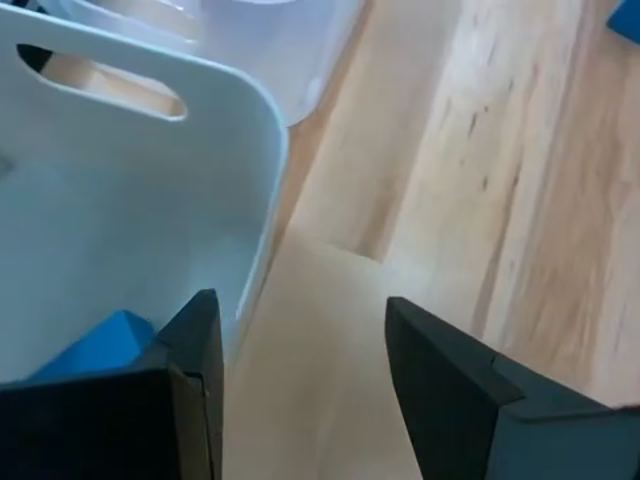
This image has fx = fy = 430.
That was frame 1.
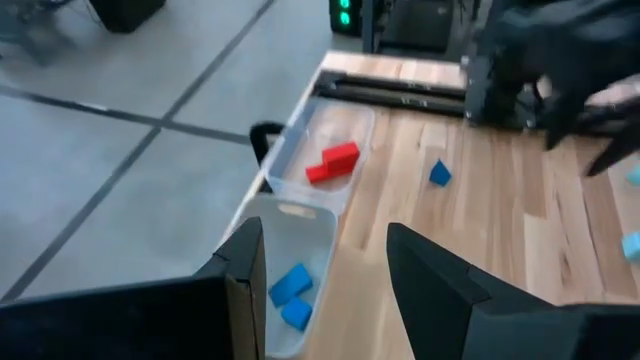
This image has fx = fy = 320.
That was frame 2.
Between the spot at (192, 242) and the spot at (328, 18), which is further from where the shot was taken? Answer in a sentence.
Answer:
The spot at (328, 18) lies farther out.
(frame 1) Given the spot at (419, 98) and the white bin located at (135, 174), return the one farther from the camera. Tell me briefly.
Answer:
Probably the spot at (419, 98).
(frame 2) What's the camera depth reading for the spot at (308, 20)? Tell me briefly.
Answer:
About 2.763 m.
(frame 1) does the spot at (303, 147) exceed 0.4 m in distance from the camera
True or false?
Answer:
False
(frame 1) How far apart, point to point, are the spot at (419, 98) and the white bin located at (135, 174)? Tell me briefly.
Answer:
0.136 m or so.
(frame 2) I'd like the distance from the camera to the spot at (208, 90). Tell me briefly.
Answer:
Approximately 2.261 m.
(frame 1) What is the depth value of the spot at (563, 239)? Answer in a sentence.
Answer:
The camera is 0.192 m from the spot at (563, 239).
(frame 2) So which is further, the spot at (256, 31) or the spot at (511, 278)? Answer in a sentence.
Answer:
The spot at (256, 31) is farther.
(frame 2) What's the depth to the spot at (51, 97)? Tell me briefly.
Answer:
2.358 m from the camera.
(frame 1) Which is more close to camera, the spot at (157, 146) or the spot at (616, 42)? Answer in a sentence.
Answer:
The spot at (157, 146) is the nearer one.
